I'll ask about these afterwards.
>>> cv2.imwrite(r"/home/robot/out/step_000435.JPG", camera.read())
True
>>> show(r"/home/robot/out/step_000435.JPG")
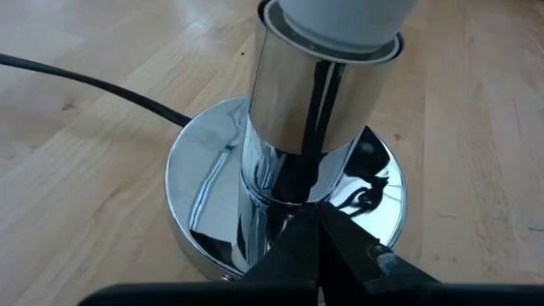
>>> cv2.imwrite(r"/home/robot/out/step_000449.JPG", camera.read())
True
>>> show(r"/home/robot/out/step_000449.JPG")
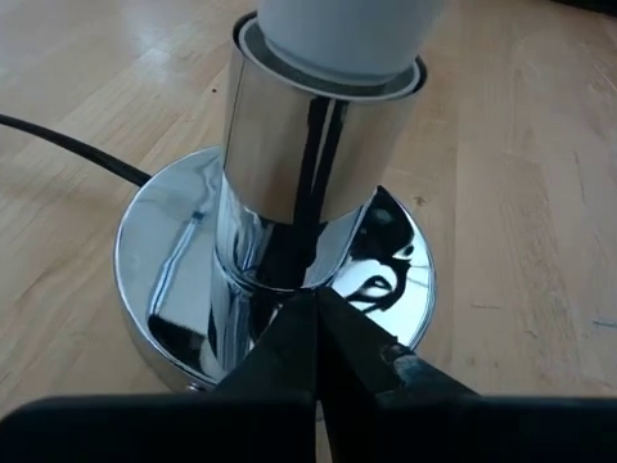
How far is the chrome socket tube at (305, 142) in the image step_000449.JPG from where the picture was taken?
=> 0.082 metres
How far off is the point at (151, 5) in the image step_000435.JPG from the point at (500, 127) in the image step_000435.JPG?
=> 0.294 metres
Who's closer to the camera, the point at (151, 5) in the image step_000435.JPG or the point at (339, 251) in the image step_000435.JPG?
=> the point at (339, 251) in the image step_000435.JPG
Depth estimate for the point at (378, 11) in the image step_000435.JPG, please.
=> 0.073 metres
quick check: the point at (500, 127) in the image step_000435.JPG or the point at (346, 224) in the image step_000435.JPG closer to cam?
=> the point at (346, 224) in the image step_000435.JPG
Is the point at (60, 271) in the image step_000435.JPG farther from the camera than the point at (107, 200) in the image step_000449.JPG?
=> no
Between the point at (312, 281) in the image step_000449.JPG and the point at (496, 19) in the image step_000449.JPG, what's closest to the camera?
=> the point at (312, 281) in the image step_000449.JPG
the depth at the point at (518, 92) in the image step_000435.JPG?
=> 0.246 metres
